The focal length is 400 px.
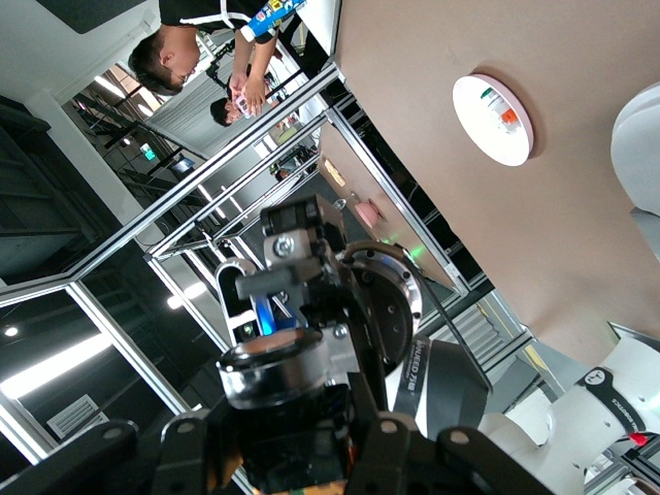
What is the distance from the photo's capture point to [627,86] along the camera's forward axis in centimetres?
43.6

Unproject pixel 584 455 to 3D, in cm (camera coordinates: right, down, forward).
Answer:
(45.8, 37.5, 71.9)

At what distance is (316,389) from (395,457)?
0.108 feet

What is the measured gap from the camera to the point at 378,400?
0.207 m

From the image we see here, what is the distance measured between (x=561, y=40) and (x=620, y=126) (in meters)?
0.263

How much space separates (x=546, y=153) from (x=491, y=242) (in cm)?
54.0

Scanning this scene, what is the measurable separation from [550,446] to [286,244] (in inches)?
30.91

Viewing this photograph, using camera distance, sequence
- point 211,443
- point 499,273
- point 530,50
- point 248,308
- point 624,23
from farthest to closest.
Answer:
point 499,273, point 530,50, point 624,23, point 248,308, point 211,443

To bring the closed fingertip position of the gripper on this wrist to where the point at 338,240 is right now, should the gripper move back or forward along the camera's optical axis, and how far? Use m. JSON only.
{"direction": "forward", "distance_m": 0.101}

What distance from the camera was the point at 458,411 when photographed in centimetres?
36.4

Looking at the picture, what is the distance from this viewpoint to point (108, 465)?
0.324ft

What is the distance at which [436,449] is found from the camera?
0.107m

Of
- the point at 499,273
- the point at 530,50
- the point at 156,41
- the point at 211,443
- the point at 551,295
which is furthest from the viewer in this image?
the point at 156,41

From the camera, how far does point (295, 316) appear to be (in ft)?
0.656

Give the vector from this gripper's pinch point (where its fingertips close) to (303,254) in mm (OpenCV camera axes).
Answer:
(-3, -57, 32)

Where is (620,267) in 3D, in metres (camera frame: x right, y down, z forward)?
(0.491, 0.031, 0.674)

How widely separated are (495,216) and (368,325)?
88.1 cm

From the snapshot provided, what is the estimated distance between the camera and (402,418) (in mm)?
123

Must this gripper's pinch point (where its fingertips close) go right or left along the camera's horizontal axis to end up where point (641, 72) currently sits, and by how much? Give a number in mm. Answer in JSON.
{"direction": "right", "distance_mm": 332}

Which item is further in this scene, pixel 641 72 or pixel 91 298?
pixel 91 298

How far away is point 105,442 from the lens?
104mm

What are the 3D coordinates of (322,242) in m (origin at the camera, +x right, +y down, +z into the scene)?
(-0.005, -0.003, 0.206)

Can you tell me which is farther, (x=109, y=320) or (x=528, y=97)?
(x=109, y=320)

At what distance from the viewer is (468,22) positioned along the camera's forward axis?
0.593 meters

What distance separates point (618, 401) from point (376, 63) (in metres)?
0.900

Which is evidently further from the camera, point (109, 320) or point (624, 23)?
point (109, 320)

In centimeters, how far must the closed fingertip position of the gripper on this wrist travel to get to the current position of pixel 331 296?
5.5
